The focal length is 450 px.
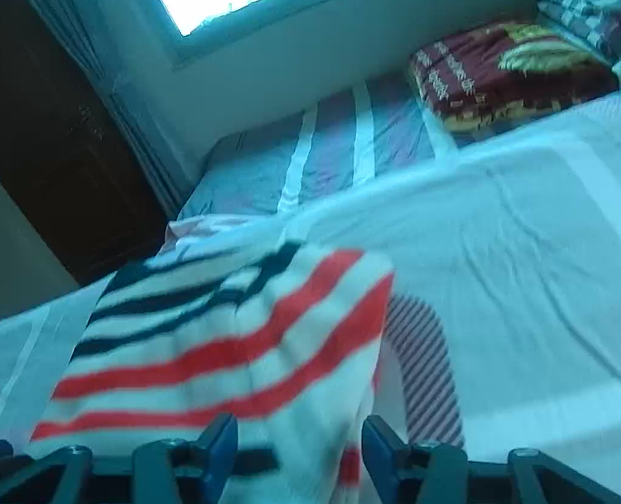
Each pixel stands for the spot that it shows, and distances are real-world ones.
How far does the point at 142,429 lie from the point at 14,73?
2.18 metres

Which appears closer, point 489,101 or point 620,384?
point 620,384

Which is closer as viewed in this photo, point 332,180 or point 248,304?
point 248,304

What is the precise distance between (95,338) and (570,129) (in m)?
0.39

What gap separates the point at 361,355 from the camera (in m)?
0.18

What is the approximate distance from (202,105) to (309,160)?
76.6 centimetres

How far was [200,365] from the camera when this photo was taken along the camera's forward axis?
21.6 cm

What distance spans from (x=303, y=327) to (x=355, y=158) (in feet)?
3.25

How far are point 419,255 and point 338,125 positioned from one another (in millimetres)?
1212

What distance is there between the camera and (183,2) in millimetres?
1648

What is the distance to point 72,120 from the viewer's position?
5.961 feet

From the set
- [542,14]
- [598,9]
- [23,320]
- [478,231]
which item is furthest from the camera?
[542,14]

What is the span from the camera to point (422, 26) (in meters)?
1.55

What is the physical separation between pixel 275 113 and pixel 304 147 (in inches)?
19.57

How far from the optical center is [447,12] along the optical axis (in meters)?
1.50

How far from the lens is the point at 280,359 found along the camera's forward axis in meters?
0.20

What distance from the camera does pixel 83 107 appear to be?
5.845 feet

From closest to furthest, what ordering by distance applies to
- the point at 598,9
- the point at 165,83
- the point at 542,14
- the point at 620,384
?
the point at 620,384 → the point at 598,9 → the point at 542,14 → the point at 165,83

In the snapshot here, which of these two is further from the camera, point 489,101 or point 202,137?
point 202,137

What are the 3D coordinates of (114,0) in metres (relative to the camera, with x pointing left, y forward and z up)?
(0.767, 1.496, 1.049)

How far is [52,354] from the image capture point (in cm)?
38.7

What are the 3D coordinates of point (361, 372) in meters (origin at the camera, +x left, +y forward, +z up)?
(-0.021, 0.178, -0.049)

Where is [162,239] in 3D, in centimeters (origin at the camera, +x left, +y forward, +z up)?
(72.6, 213.6, 7.4)
